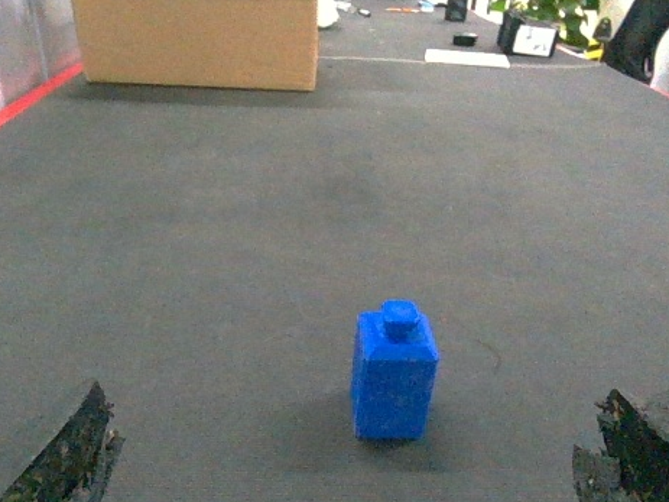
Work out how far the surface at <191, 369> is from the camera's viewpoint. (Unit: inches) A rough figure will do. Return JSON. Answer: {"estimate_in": 17}
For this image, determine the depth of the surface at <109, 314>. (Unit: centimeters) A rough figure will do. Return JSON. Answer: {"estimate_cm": 48}
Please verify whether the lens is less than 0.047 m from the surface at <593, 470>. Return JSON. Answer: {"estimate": false}
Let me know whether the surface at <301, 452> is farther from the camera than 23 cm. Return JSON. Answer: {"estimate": true}
